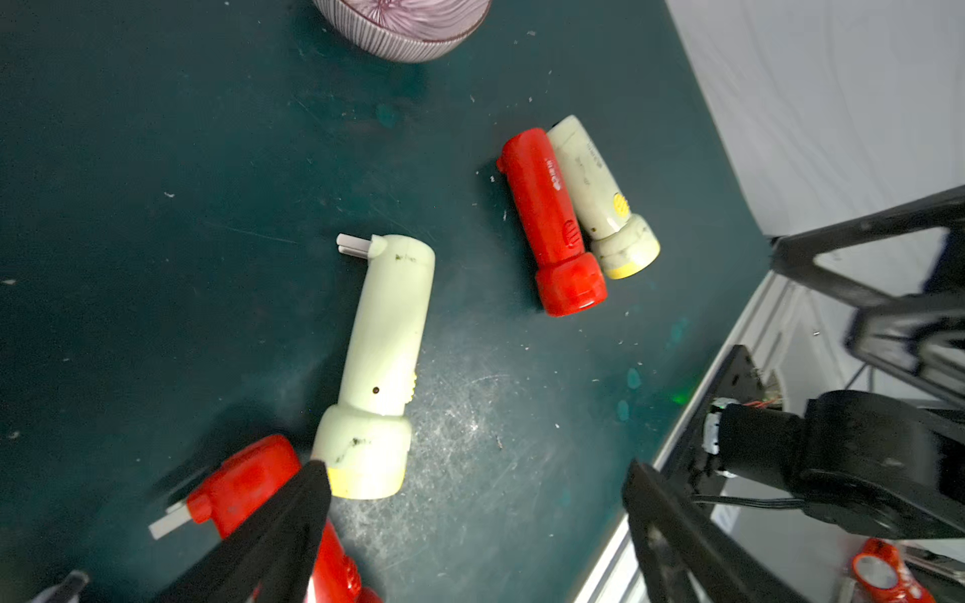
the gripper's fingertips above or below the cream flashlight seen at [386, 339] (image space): below
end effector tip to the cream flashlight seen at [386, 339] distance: 9.4 centimeters
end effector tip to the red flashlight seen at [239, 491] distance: 11.0 centimeters
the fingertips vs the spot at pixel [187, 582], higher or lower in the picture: higher
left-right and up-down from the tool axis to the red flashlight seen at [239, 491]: 9.8 centimeters left, then 4.4 centimeters down
